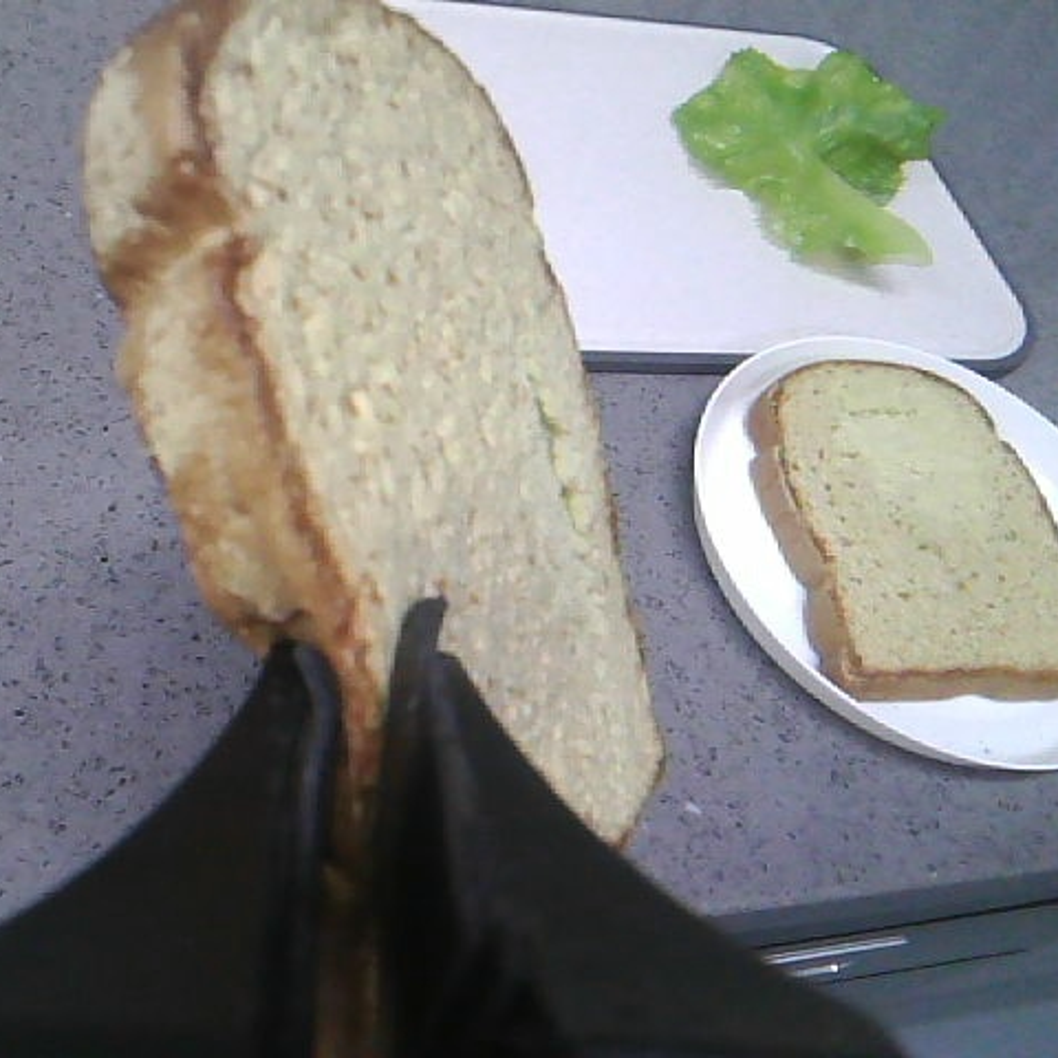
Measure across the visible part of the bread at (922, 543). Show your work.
Physical span: about 13.7 cm
Opposite edges: (857, 362), (977, 694)
Span in the image = sqrt((977 - 857)^2 + (694 - 362)^2) = 353 px
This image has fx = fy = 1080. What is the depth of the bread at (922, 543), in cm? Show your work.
Distance = focal length * physical span / span in the image = 1080 * 13.7 / 353 = 41.9 cm
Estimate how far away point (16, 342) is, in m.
0.391
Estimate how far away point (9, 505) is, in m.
0.353
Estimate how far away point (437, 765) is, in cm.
9.5
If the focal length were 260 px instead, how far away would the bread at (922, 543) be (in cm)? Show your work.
Distance = focal length * physical span / span in the image = 260 * 13.7 / 353 = 10.1 cm
